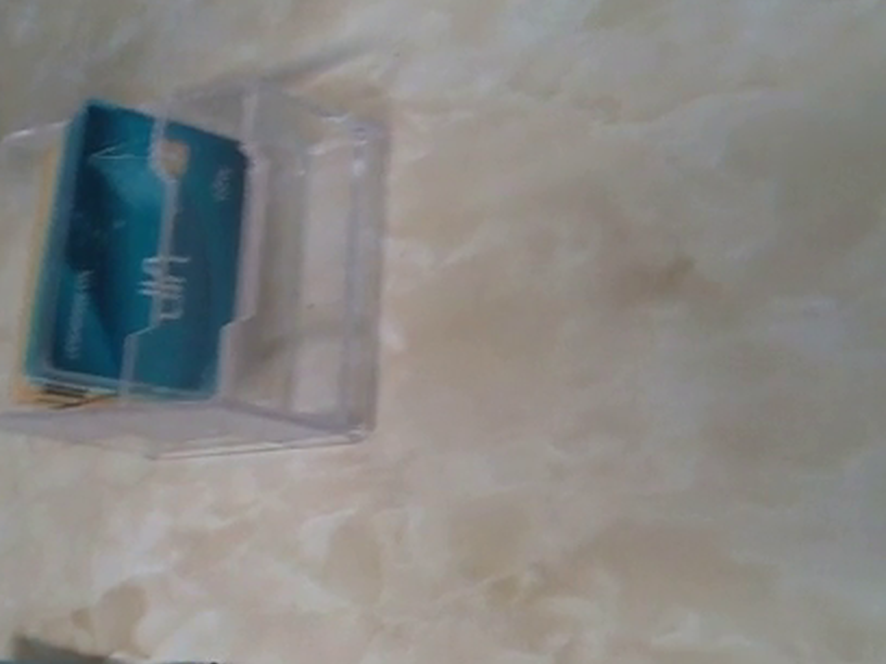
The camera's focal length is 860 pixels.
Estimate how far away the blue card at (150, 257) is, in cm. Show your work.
Real span ≈ 5.9 cm
Opposite edges: (49, 237), (238, 275)
Span in pixels = √((238 − 49)² + (275 − 237)²) = 193 px
Distance from the camera = focal length × real span / span in pixels = 860 × 5.9 / 193 = 26.3 cm
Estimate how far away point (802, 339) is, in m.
0.197
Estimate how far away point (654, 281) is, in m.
0.220
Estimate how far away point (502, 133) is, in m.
0.257
